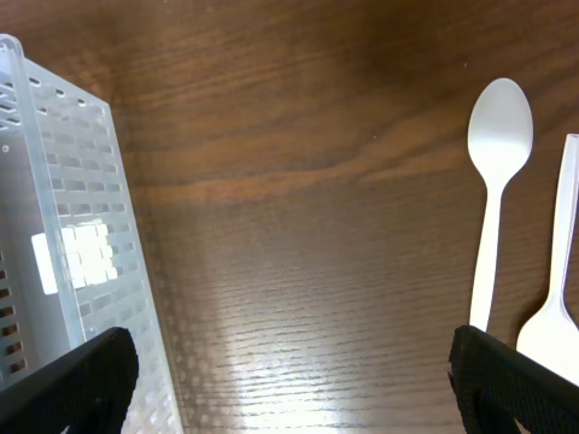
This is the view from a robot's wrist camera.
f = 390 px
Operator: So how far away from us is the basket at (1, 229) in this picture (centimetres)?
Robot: about 28.5 cm
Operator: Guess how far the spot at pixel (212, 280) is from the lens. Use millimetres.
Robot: about 272 mm
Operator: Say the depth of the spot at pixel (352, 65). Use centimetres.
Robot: about 25.0 cm
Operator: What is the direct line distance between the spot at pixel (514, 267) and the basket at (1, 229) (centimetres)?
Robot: about 35.5 cm
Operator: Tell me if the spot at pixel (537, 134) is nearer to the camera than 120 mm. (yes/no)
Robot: no
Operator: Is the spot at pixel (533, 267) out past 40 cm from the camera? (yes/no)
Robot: no
